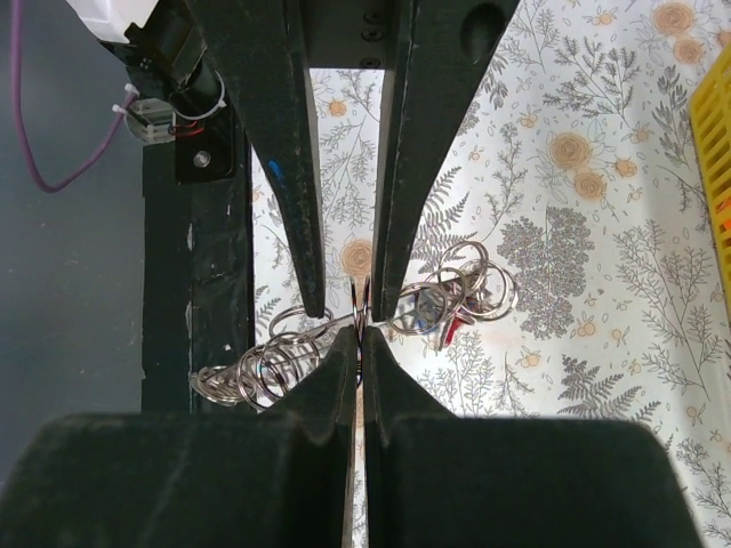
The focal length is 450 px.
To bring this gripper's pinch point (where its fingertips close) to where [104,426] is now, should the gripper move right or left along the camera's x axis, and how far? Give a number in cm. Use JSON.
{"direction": "left", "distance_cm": 1.8}

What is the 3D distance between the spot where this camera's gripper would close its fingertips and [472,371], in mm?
300

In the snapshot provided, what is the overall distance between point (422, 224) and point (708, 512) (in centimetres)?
35.2

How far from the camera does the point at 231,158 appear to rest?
500mm

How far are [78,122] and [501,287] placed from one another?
53.9cm

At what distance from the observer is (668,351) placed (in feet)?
1.319

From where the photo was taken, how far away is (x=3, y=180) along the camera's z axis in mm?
548

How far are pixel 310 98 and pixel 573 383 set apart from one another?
1.294 feet

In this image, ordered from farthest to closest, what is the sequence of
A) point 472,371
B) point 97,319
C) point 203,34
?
point 97,319
point 472,371
point 203,34

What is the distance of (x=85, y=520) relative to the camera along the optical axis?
3.0 centimetres

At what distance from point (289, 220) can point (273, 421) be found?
0.080 m

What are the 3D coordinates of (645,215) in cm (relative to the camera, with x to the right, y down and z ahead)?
(26.9, -6.1, 42.8)

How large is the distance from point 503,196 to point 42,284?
522 millimetres

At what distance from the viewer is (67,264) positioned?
0.512 meters

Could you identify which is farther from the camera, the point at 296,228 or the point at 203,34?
the point at 296,228

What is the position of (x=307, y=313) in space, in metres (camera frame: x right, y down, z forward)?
(-0.017, 0.010, 0.129)

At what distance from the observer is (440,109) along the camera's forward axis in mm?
92

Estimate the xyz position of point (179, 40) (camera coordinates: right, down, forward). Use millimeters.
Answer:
(-169, -217, 404)

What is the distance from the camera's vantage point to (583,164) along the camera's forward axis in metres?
0.446

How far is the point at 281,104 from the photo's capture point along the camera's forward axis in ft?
0.300

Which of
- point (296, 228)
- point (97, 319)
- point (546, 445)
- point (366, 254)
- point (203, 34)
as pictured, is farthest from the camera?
point (97, 319)

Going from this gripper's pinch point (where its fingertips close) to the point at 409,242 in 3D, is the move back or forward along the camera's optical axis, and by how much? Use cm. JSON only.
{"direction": "back", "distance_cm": 3.5}

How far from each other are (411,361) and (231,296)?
200mm

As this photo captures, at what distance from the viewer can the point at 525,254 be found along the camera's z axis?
0.437 metres

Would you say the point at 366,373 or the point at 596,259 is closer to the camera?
the point at 366,373

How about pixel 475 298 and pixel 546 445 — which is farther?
pixel 475 298

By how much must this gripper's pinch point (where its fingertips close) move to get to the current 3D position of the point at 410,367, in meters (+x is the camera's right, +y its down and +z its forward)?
(0.044, 0.066, 0.283)
